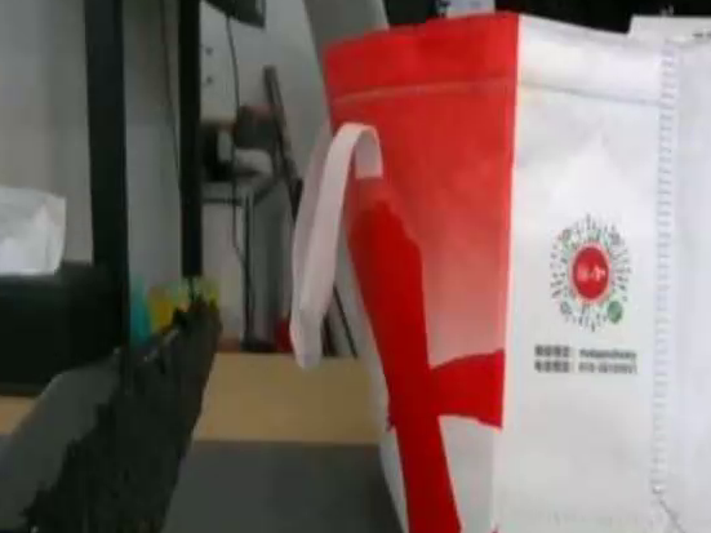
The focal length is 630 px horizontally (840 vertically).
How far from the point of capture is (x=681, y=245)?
312 millimetres

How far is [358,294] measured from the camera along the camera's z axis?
0.41 metres

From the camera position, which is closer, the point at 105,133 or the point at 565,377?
the point at 565,377

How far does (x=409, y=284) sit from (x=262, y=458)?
12.09 inches

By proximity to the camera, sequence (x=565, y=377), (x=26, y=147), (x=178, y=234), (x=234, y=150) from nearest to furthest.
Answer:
(x=565, y=377), (x=26, y=147), (x=178, y=234), (x=234, y=150)

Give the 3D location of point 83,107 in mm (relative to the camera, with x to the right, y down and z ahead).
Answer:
(-412, -180, 1021)

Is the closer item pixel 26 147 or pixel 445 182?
pixel 445 182

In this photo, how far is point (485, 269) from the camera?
314 millimetres

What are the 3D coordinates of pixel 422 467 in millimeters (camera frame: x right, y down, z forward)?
(39, 86, 350)

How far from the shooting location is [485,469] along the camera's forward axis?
316 millimetres

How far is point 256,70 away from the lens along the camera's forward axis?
282.2 cm

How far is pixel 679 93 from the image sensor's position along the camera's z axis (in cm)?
31.2

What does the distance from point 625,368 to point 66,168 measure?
892mm

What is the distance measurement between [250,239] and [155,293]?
1.09 m

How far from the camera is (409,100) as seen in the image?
342 mm

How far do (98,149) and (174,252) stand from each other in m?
0.54

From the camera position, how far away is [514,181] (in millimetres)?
307

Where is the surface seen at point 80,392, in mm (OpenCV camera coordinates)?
(-39, 14, 93)

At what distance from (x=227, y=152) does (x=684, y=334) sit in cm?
209.2

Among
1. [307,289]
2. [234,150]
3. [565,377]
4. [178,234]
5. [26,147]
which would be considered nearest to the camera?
[565,377]

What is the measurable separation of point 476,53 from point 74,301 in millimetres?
544

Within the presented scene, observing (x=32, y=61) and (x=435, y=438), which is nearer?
(x=435, y=438)

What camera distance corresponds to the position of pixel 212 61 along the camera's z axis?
272.0cm
